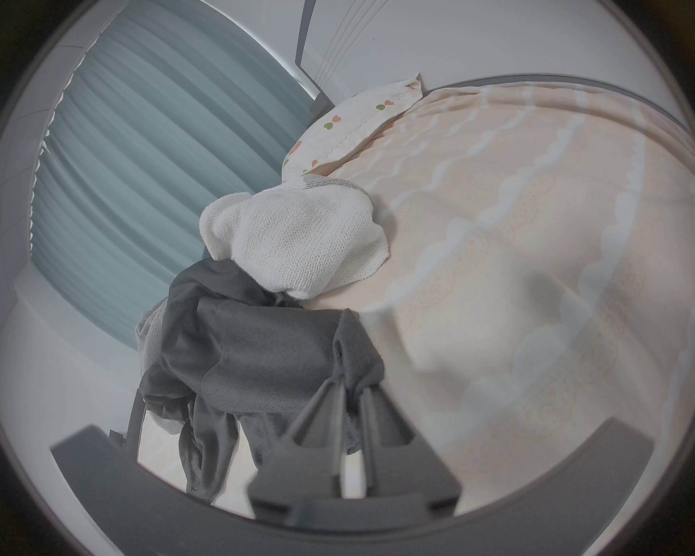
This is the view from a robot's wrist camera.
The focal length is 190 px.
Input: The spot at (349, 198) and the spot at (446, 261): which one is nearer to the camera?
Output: spot at (446, 261)
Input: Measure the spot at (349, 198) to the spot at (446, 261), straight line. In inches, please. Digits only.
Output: 3.4
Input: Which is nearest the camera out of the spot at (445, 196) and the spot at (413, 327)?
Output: spot at (413, 327)
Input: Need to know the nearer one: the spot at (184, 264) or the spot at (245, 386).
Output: spot at (245, 386)
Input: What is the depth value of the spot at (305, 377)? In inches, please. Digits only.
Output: 3.9
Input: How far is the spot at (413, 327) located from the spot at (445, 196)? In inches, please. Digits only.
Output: 4.4
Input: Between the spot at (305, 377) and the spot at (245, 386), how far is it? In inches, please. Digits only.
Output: 1.6
